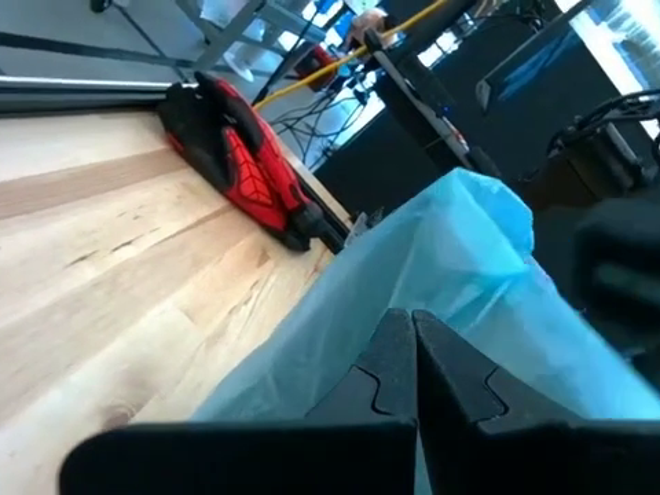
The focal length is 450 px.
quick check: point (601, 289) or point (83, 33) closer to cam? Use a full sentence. Out of point (601, 289) and point (83, 33), closest to the camera is point (601, 289).
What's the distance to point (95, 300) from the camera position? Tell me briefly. The image puts point (95, 300) at a depth of 32.2 centimeters.
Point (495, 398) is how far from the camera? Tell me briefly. The distance between the lens and point (495, 398) is 6.1 centimeters.
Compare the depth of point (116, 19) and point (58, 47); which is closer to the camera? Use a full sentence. Between point (116, 19) and point (58, 47), the one more in the foreground is point (58, 47).
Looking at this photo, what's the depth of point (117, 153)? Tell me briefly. Point (117, 153) has a depth from the camera of 44.4 centimeters.
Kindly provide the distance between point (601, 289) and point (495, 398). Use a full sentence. A string stretched from point (601, 289) to point (495, 398) would measure 16.2 centimeters.
